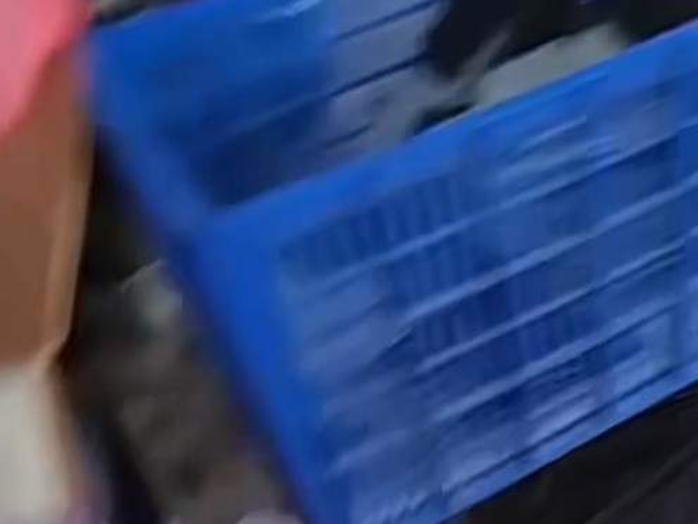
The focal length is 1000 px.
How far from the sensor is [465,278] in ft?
2.71

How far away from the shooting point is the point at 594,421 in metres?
0.98

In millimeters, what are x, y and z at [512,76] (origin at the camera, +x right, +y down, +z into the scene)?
(180, -203, 1090)

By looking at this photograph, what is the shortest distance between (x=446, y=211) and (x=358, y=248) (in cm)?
7.6

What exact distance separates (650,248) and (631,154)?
0.374ft

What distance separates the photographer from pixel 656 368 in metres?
0.99

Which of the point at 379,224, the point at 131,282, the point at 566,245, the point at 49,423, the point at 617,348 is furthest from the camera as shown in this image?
the point at 131,282

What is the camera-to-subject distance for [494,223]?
813mm

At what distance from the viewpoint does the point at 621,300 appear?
0.92 metres

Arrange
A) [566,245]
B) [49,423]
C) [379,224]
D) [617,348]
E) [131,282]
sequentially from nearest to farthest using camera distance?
1. [49,423]
2. [379,224]
3. [566,245]
4. [617,348]
5. [131,282]

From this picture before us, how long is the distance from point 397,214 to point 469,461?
28.2 centimetres

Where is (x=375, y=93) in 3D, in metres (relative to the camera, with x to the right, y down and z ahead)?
(0.034, -0.206, 1.238)

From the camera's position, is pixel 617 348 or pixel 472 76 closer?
pixel 617 348

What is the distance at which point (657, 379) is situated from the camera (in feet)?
3.28

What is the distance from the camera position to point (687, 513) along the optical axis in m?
1.20

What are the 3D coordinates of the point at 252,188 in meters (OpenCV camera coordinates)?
(-0.113, -0.087, 1.217)

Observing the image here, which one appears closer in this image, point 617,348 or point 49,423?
point 49,423

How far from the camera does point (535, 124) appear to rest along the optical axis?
0.77m

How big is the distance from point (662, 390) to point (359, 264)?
40.4 cm

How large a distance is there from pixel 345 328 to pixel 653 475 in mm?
577

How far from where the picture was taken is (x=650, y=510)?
1.20m

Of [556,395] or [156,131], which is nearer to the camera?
[556,395]

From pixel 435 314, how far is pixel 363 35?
50.6cm
